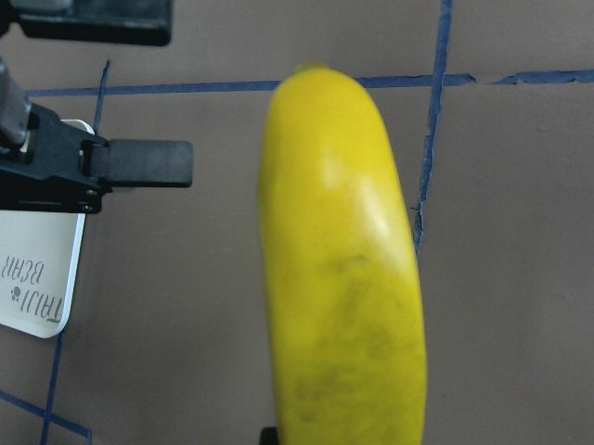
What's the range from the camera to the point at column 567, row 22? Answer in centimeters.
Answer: ~32.9 centimetres
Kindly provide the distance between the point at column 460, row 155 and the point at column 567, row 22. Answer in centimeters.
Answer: ~12.6 centimetres
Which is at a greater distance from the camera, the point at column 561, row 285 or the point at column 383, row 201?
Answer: The point at column 561, row 285
